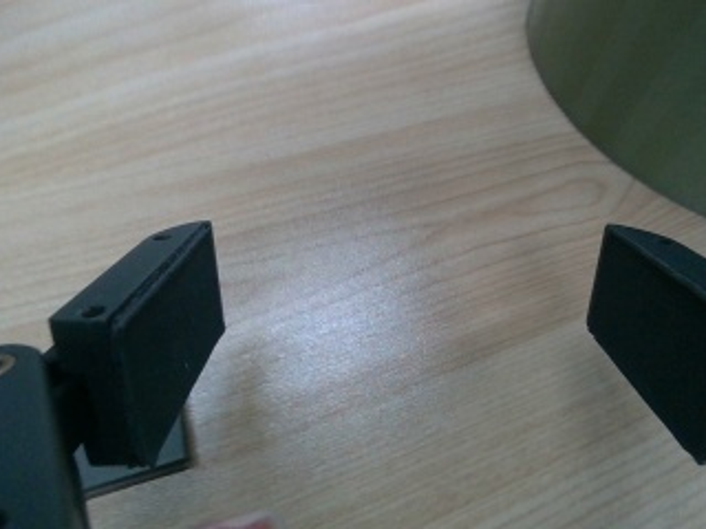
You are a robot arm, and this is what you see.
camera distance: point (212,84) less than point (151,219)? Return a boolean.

False

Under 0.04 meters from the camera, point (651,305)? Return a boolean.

False

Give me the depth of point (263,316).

The camera is 0.155 meters from point (263,316).

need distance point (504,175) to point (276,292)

It comes to 0.096 meters.

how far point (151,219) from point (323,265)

Somewhere around 0.063 meters.

